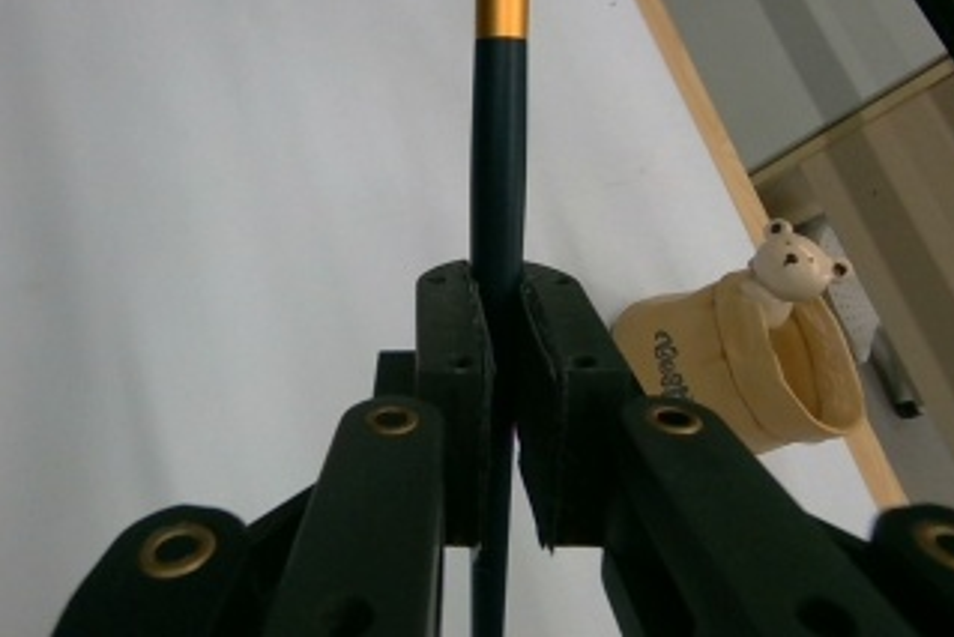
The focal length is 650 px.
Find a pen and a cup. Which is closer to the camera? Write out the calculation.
Pen: pixel (500, 145), depth ≈ 9.4 cm
Cup: pixel (737, 369), depth ≈ 25.5 cm
Compare the depths: 9.4 < 25.5
Closer to the camera: pen
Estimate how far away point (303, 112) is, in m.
0.27
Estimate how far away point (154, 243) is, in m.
0.21
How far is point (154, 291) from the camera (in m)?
0.20
